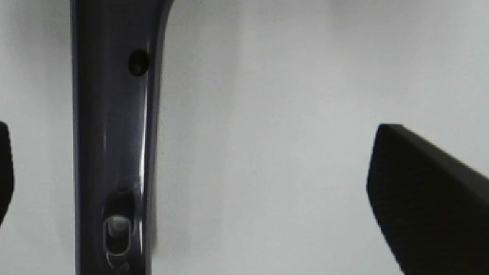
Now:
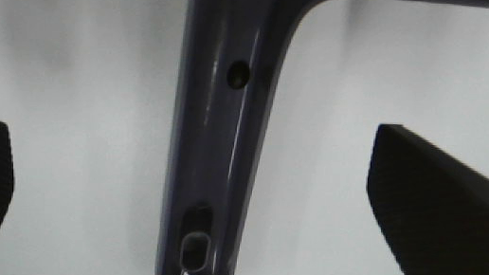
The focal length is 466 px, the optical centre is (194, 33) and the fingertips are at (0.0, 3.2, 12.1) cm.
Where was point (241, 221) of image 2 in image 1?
[152, 204]
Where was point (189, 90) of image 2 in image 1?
[79, 80]
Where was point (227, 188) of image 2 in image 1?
[143, 172]
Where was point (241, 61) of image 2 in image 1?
[139, 50]
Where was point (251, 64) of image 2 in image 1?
[148, 52]
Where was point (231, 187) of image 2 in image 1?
[145, 171]
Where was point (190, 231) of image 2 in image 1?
[109, 216]
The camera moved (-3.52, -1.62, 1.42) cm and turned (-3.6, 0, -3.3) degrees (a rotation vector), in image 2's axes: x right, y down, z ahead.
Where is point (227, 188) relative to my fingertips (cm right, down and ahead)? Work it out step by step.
Same point in image 1: (143, 172)
Lens distortion: small
Without the rotation = (143, 172) rotated by (3.6, 0, 3.3) degrees = (137, 138)
Shift in x = 137 - 227 = -90 px
Pixels from centre = 137 - 194 = -57 px
Depth = (focal length · move right - pixels from centre · move ahead) / shift = (466 · (-3.52) - (-57) · 1.42) / (-90) = (-1640.32 - (-80.94)) / (-90) = -1559.38 / (-90) = 17.3 cm
Right of the camera = (x - centre x) · depth / focal length = (227 - 194) · 17.3 / 466 = 1.2 cm
Down from the camera = (y - centre y) · depth / focal length = (188 - 33) · 17.3 / 466 = 5.8 cm
Offset = (right, down, depth) - fingertips = (1.2, 5.8, 17.3) - (0.0, 3.2, 12.1) = (1.2, 2.6, 5.2) cm
Would the fingertips close on that exact spot? no
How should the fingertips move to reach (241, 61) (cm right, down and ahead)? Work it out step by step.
Same point in image 1: (139, 50)
Lens distortion: small
Without the rotation = (139, 50) rotated by (3.6, 0, 3.3) degrees = (139, 18)
Shift in x = 139 - 241 = -102 px
Pixels from centre = 139 - 194 = -55 px
Depth = (focal length · move right - pixels from centre · move ahead) / shift = (466 · (-3.52) - (-55) · 1.42) / (-102) = (-1640.32 - (-78.1)) / (-102) = -1562.22 / (-102) = 15.3 cm
Right of the camera = (x - centre x) · depth / focal length = (241 - 194) · 15.3 / 466 = 1.5 cm
Down from the camera = (y - centre y) · depth / focal length = (61 - 33) · 15.3 / 466 = 0.9 cm
Offset = (right, down, depth) - fingertips = (1.5, 0.9, 15.3) - (0.0, 3.2, 12.1) = (1.5, -2.3, 3.2) cm
Would the fingertips close on that exact spot? no
